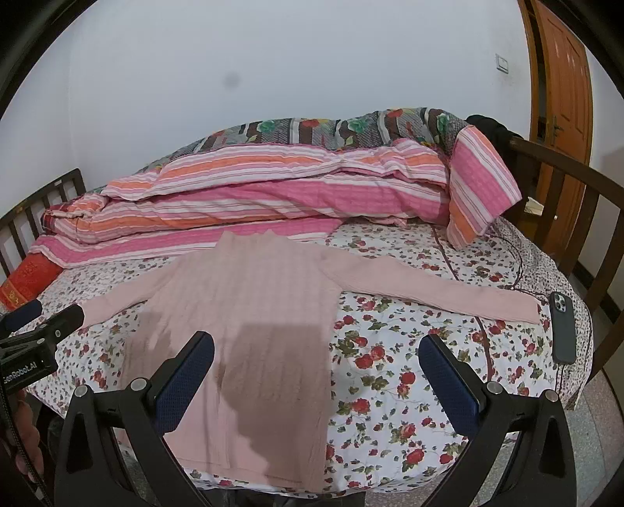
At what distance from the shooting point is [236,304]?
39.4 cm

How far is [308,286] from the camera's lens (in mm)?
424

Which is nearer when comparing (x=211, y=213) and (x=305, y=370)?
(x=305, y=370)

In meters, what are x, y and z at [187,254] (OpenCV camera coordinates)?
(-0.319, -0.027, 0.531)

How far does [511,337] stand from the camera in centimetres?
27.9

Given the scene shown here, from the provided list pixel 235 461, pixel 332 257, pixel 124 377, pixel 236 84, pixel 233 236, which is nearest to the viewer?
pixel 235 461

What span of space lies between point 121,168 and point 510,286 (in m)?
1.488

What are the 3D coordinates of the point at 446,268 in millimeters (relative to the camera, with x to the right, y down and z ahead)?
(272, 6, 454)

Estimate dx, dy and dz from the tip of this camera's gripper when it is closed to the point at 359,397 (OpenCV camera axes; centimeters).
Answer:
(5.1, 12.2, 12.7)

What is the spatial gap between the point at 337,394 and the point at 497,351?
24.7 cm

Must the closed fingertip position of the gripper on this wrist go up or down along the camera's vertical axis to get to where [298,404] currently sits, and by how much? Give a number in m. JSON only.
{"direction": "down", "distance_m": 0.127}

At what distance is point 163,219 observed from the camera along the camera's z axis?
58.8 centimetres

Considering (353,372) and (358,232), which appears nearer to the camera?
(353,372)

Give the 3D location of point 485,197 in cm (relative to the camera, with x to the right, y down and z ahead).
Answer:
(37.1, -14.9, 41.8)

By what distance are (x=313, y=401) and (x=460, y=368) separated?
22.4cm

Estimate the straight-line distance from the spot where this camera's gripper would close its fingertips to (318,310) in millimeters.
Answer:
244

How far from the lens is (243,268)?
48.6 centimetres

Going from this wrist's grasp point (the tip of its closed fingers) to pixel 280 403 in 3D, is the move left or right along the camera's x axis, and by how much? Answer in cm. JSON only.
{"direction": "left", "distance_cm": 4.4}

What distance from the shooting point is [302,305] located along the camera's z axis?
1.253 feet

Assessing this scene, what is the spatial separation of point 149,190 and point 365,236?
623 mm

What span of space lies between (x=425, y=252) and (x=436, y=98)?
0.704 metres

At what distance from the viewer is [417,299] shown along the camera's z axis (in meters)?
0.370

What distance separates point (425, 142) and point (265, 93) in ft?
1.845

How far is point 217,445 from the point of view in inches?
8.13

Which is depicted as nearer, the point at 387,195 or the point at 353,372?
the point at 353,372

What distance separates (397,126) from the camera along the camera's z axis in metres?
0.577

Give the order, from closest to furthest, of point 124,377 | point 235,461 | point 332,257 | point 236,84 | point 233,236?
point 235,461 → point 124,377 → point 332,257 → point 233,236 → point 236,84
